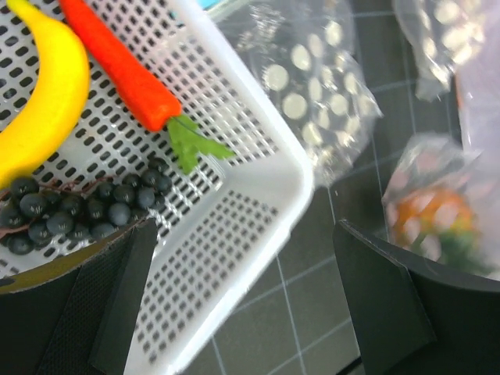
Along the gripper's pointing direction, the banana lies ahead of the fingertips by 115 millimetres.
The red pepper is positioned to the gripper's left.
To line the gripper up with the banana, it needs to move 153 millimetres left.
